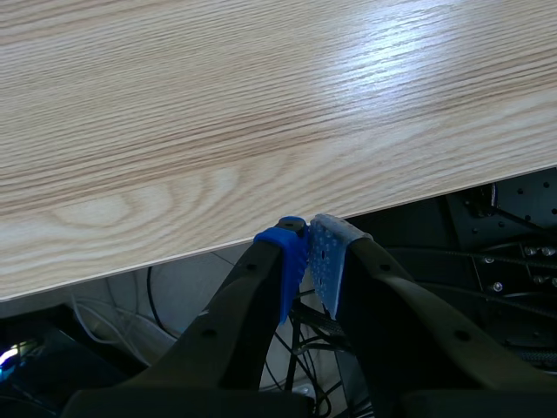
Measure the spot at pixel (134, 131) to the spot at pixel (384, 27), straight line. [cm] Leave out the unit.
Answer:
12.8
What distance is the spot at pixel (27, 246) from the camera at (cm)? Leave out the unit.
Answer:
15.6
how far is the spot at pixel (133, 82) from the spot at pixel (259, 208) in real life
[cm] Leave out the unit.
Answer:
8.6
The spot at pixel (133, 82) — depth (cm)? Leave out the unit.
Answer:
16.2
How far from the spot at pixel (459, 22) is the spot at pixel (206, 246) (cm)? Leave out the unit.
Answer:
15.9
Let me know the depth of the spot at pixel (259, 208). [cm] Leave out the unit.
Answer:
15.5
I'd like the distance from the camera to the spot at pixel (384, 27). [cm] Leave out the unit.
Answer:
16.2
